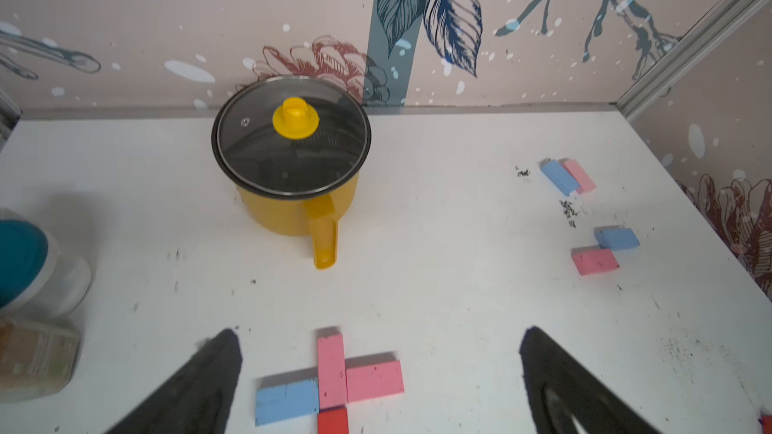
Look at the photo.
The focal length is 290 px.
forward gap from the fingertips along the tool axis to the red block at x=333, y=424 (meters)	0.091
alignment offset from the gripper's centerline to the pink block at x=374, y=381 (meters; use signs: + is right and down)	-0.005, 0.235
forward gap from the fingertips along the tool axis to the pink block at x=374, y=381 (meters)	0.123
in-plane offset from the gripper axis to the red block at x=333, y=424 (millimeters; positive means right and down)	-45, 247
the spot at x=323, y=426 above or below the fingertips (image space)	below
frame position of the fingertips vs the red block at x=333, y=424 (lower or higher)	higher
